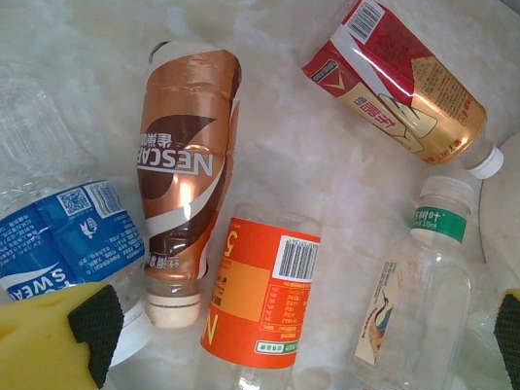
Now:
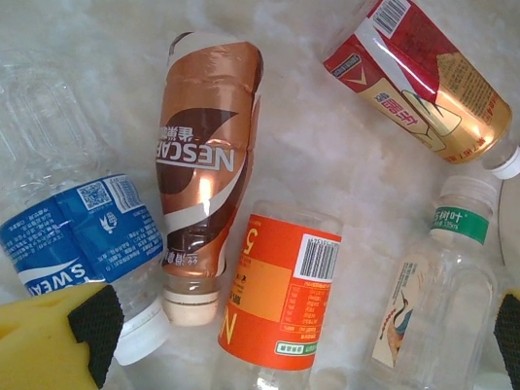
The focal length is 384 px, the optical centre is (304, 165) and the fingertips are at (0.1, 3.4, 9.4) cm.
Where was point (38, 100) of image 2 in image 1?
[18, 110]
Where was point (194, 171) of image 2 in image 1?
[174, 176]
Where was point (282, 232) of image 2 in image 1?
[260, 234]
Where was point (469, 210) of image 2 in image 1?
[448, 209]
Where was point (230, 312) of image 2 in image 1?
[212, 313]
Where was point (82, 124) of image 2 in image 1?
[62, 132]
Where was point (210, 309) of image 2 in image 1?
[192, 311]
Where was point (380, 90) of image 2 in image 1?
[358, 95]
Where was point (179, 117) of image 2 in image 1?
[158, 124]
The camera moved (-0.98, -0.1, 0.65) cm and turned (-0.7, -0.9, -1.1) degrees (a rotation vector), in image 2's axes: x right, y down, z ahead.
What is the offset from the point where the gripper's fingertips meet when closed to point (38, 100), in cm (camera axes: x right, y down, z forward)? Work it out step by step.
In image 1: (18, 110)
Lens distortion: too large to triangulate
Estimated depth ≈ 17.9 cm
Right of the camera ≈ -12.6 cm
Down from the camera ≈ -3.1 cm
Offset = (right, down, depth) - fingertips = (-12.6, -3.1, 17.9) - (0.1, 3.4, 9.4) = (-12.7, -6.5, 8.5) cm
Between the fingers? no
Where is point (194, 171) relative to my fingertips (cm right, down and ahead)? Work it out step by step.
In image 1: (174, 176)
Lens distortion: small, but there's too little parallax to triangulate reliably
Estimated depth ≈ 20.4 cm
Right of the camera = (x - centre x) · depth / focal length = (194 - 304) · 20.4 / 384 = -5.8 cm
Down from the camera = (y - centre y) · depth / focal length = (171 - 165) · 20.4 / 384 = 0.3 cm
Offset = (right, down, depth) - fingertips = (-5.8, 0.3, 20.4) - (0.1, 3.4, 9.4) = (-5.9, -3.1, 11.0) cm
Between the fingers? no
